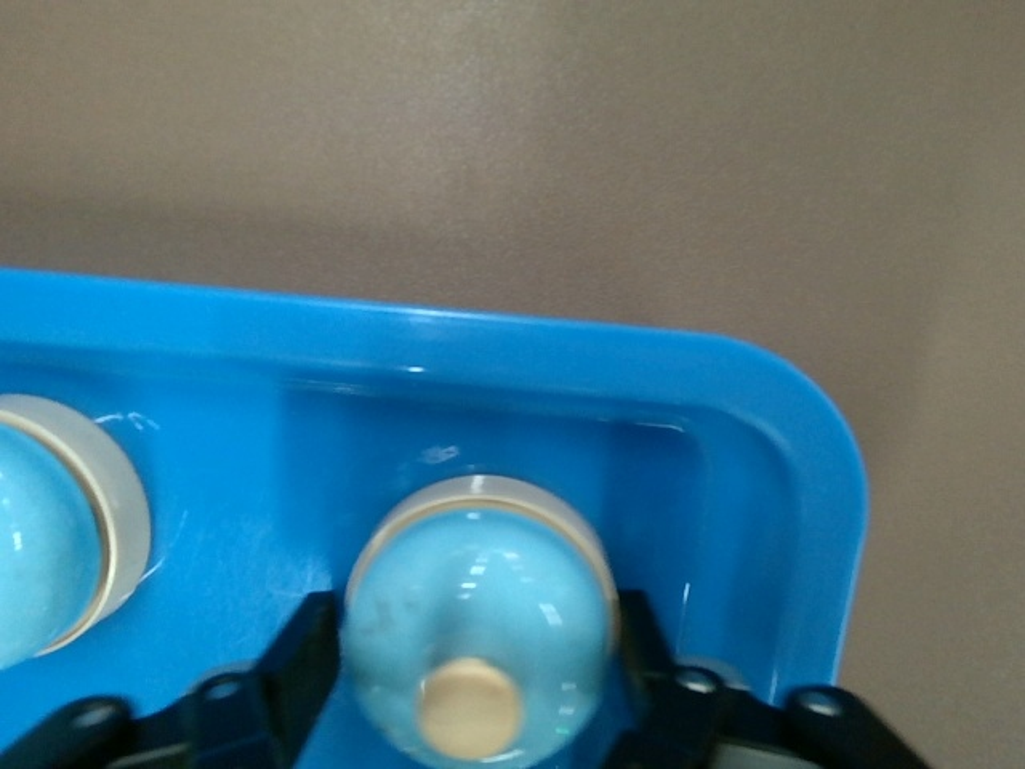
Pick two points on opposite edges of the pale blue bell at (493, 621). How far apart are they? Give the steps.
True size ≈ 5.8 cm
Endpoints: (343, 621), (620, 621)
Apparent size = 620 − 343 = 277 px
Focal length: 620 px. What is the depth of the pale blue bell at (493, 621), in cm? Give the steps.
Depth = focal length × true size ÷ apparent size = 620 × 5.8 ÷ 277 = 13.0 cm
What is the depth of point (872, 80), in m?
0.14
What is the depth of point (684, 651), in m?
0.15
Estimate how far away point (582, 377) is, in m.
0.12
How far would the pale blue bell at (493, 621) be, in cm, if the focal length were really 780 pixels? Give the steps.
Depth = focal length × true size ÷ apparent size = 780 × 5.8 ÷ 277 = 16.3 cm
